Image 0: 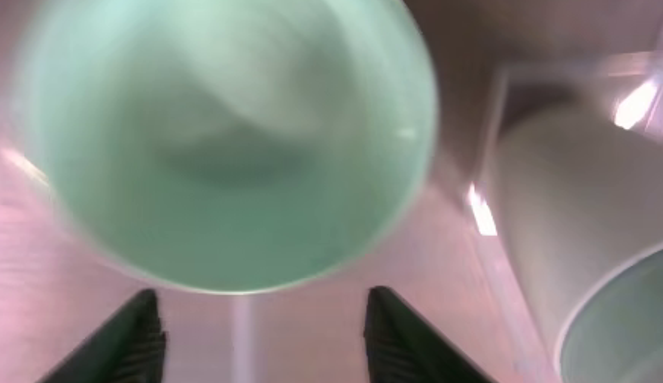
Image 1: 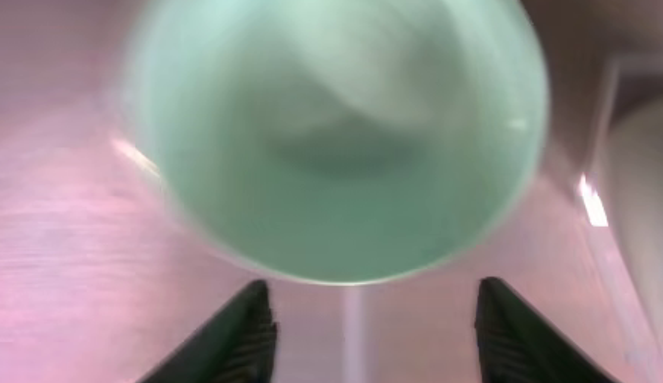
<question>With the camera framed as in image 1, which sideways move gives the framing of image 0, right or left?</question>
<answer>Right</answer>
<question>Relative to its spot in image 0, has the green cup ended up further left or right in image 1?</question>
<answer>Right</answer>
